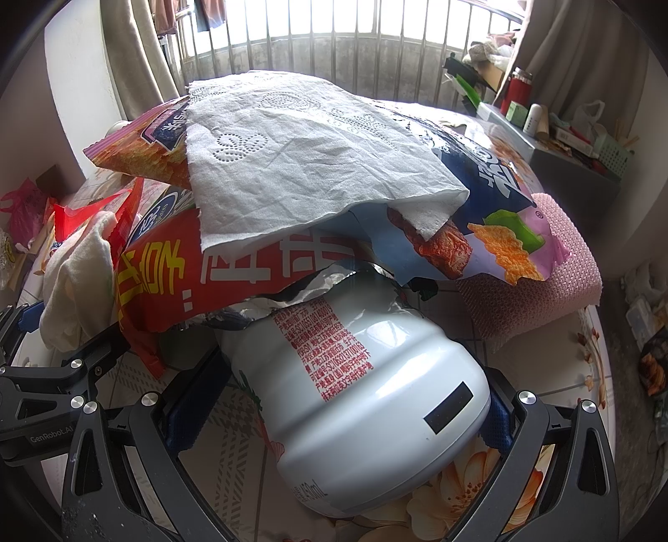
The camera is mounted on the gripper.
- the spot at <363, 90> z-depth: 5.1 feet
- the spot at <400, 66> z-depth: 4.4 feet
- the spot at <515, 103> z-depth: 1.8 feet
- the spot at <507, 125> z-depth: 1.9 feet
